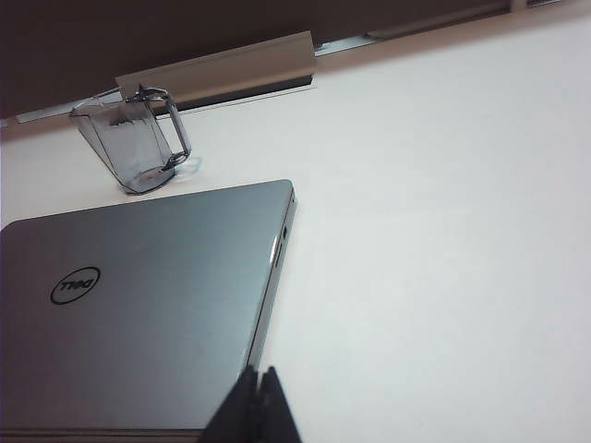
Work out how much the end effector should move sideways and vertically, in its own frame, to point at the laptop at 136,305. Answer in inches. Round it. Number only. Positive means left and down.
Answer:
(+4, +5)
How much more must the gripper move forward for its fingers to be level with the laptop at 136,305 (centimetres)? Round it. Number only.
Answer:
16
